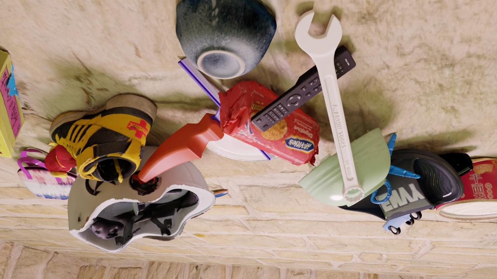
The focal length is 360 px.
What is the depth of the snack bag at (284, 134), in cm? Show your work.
Edges: (218, 95), (319, 140)
Real size across the view ≈ 15.6 cm
Size in pixels = √((319 - 218)² + (140 - 95)²) = 111 px
Distance = focal length · real size / size in pixels = 360 · 15.6 / 111 = 50.6 cm
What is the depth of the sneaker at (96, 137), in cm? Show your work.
Edges: (49, 128), (150, 128)
Real size across the view ≈ 16.3 cm
Size in pixels = 150 - 49 = 101 px
Distance = focal length · real size / size in pixels = 360 · 16.3 / 101 = 58.1 cm
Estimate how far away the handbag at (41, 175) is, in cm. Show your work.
Edges: (18, 159), (68, 197)
Real size across the view ≈ 14.7 cm
Size in pixels = √((68 - 18)² + (197 - 159)²) = 63 px
Distance = focal length · real size / size in pixels = 360 · 14.7 / 63 = 84.0 cm
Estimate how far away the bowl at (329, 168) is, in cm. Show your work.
Edges: (307, 192), (386, 142)
Real size across the view ≈ 14.5 cm
Size in pixels = √((386 - 307)² + (192 - 142)²) = 93 px
Distance = focal length · real size / size in pixels = 360 · 14.5 / 93 = 56.1 cm
